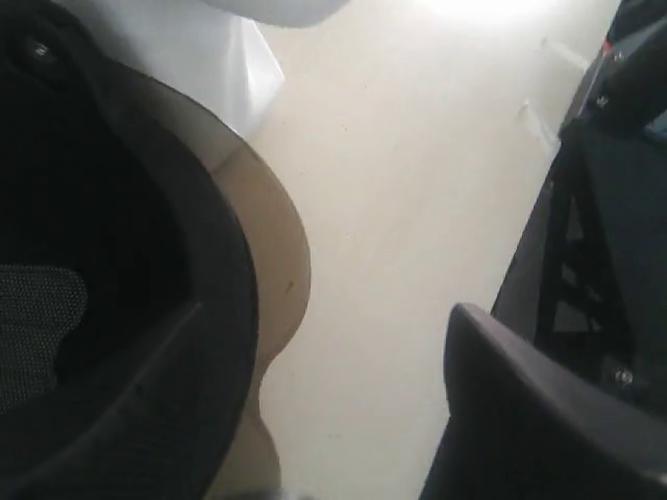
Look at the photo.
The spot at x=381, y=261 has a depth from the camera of 34.3 cm.
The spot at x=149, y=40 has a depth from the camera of 21.8 cm.
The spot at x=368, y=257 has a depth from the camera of 34.2 cm.
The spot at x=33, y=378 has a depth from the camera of 24.9 cm.
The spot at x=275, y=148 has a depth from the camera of 36.4 cm.
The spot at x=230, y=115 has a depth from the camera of 29.5 cm.
